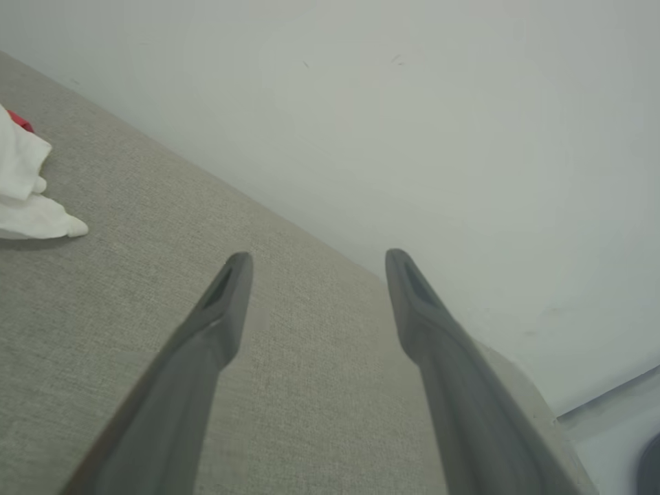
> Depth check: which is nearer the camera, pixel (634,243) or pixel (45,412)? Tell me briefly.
Pixel (45,412), by the look of it.
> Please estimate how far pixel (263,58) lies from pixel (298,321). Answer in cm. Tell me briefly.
Around 39.3cm, point to point.
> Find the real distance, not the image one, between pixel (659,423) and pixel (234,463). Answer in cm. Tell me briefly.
Roughly 133.6cm in a straight line.
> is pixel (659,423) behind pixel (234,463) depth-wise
Yes
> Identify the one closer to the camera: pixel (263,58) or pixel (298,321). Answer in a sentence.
Pretty sure it's pixel (298,321).
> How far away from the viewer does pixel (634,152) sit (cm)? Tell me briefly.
Roughly 61.0cm from the viewpoint.
